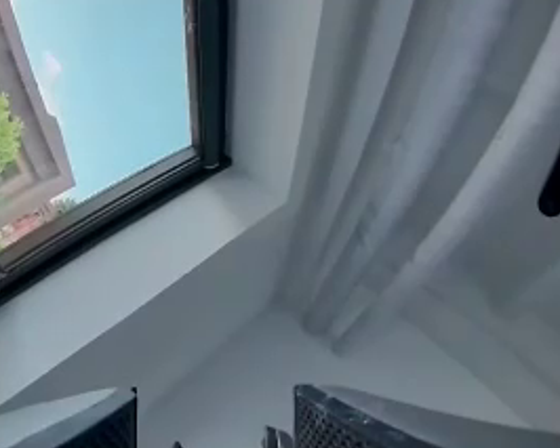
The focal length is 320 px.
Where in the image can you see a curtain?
(426, 17)

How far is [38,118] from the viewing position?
21.09 inches

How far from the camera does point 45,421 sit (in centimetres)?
6.4

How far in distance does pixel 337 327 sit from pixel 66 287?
1.192 metres

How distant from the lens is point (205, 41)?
2.193ft

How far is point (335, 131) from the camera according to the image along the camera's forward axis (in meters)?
0.878

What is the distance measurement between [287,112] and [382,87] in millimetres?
235

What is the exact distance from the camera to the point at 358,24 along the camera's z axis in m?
0.657

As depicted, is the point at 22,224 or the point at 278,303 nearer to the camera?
the point at 22,224

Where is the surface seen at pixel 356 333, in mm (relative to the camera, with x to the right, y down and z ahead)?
(359, 492, 1423)

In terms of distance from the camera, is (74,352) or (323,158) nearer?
(74,352)

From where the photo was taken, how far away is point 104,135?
69.2 cm

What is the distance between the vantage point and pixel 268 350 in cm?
170.1

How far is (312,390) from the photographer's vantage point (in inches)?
4.17

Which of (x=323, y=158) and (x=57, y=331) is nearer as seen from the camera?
(x=57, y=331)

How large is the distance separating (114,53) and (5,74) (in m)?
0.233

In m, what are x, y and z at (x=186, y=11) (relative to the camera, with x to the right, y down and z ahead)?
(-0.190, -0.480, 0.621)

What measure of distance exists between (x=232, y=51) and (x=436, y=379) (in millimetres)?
2052
